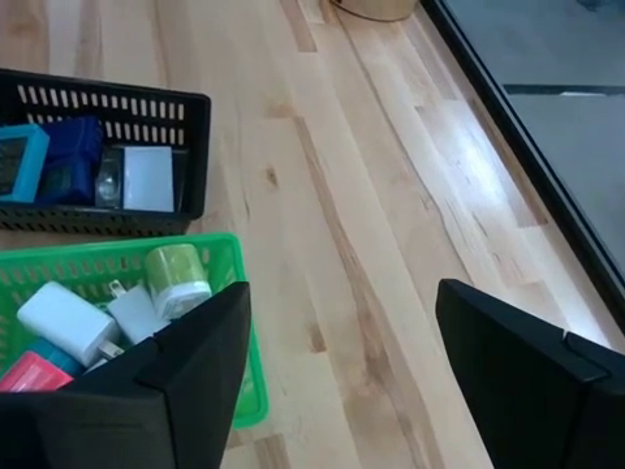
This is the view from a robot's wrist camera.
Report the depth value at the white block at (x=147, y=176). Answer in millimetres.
319
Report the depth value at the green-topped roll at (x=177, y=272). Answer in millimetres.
239
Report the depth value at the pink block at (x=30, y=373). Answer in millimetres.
213
